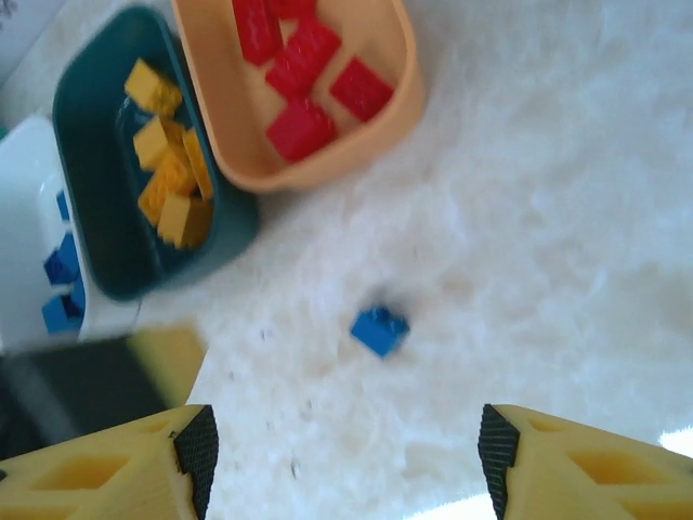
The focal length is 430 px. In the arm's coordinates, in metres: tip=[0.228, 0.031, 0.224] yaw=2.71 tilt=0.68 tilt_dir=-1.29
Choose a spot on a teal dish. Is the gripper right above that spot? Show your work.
Teal dish: at (109, 255)
Where the gripper would land: (498, 328)
Gap right in the picture ~ -0.340 m
Gap up in the picture ~ 0.058 m
Picture right, in the arm's axes = (cos(yaw), sin(yaw)) = (cos(2.71), sin(2.71)) = (-0.908, 0.418)
Picture up, in the arm's axes = (-sin(yaw), cos(yaw)) = (-0.418, -0.908)
Move = gap right * picture right + gap up * picture up = -0.340 * (-0.908, 0.418) + 0.058 * (-0.418, -0.908) = (0.284, -0.195) m
Goal = tip + move = (0.228, 0.031) + (0.284, -0.195) = (0.512, -0.164) m
Distance to move = sqrt(0.284**2 + (-0.195)**2) = 0.345 m
Lined up (within 0.02 m)? 0.345 >= 0.02, so no
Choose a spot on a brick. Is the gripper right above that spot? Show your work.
Brick: at (379, 330)
Where the gripper would land: (498, 328)
Gap right in the picture ~ -0.073 m
Gap up in the picture ~ -0.002 m
Picture right, in the arm's axes = (cos(yaw), sin(yaw)) = (cos(2.71), sin(2.71)) = (-0.908, 0.418)
Picture up, in the arm's axes = (-sin(yaw), cos(yaw)) = (-0.418, -0.908)
Move = gap right * picture right + gap up * picture up = -0.073 * (-0.908, 0.418) + (-0.002) * (-0.418, -0.908) = (0.067, -0.029) m
Goal = tip + move = (0.228, 0.031) + (0.067, -0.029) = (0.295, 0.002) m
Distance to move = sqrt(0.067**2 + (-0.029)**2) = 0.073 m
Lined up (within 0.02 m)? 0.073 >= 0.02, so no
